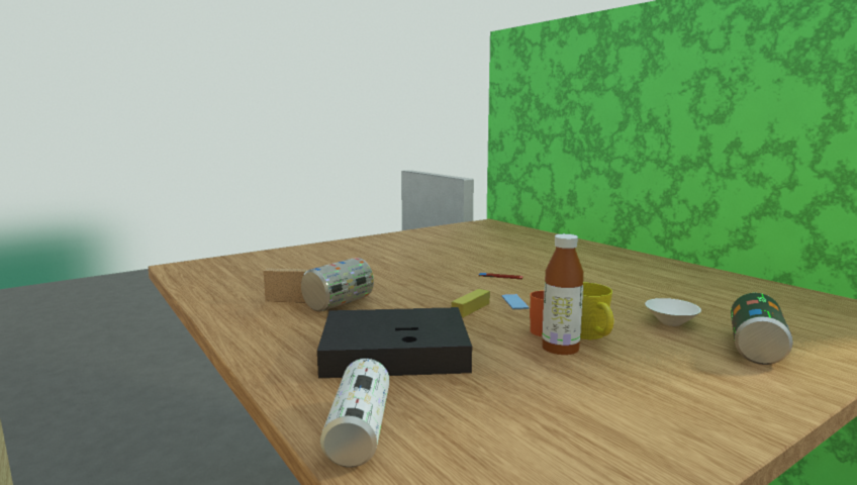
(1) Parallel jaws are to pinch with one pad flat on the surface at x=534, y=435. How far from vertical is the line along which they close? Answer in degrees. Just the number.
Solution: 0
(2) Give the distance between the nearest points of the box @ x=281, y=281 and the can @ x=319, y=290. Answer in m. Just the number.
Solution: 0.012
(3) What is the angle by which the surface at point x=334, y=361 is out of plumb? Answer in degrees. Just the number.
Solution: 0
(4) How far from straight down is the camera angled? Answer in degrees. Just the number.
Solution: 77
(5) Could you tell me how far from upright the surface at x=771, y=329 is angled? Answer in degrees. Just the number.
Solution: 0
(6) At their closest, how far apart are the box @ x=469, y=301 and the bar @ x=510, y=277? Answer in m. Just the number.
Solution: 0.159
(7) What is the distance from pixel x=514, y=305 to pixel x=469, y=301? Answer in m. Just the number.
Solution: 0.091
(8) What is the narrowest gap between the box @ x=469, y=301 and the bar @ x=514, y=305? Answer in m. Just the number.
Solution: 0.032
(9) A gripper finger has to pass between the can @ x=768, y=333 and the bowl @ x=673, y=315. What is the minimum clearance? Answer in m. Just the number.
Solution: 0.040
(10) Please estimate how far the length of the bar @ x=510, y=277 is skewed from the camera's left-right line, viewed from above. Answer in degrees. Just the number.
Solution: 16
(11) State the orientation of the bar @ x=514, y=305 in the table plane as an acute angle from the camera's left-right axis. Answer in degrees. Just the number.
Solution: 82
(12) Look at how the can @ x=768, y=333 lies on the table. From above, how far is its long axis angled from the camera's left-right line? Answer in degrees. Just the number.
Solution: 65
